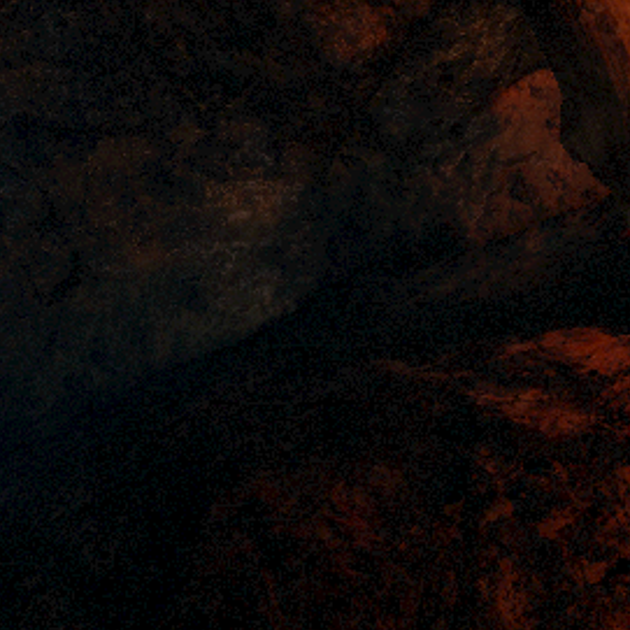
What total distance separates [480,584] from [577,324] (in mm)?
1380

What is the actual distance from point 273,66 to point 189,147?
28.2 inches

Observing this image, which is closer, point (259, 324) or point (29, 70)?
point (29, 70)

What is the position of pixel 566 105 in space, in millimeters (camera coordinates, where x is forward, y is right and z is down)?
(2867, 848, -752)

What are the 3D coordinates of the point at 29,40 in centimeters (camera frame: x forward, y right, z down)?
(394, -163, -158)

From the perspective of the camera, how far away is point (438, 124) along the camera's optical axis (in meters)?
3.86

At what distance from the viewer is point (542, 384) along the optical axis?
2826 mm

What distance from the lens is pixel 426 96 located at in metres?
3.78

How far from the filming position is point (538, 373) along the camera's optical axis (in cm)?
291

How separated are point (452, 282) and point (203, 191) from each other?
1474 mm

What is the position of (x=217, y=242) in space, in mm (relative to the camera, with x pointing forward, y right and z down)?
(4478, -610, -446)

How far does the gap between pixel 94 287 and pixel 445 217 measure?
2.15m

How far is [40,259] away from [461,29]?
2.77m

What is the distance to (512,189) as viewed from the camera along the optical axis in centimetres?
404

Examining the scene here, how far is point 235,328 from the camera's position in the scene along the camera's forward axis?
4694 millimetres

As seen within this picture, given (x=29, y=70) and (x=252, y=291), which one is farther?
(x=252, y=291)

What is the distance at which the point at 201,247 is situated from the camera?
4.50m

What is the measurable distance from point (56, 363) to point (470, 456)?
2.96 meters

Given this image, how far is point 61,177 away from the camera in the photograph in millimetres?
4421

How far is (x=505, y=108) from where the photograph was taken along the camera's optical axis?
3.85 m
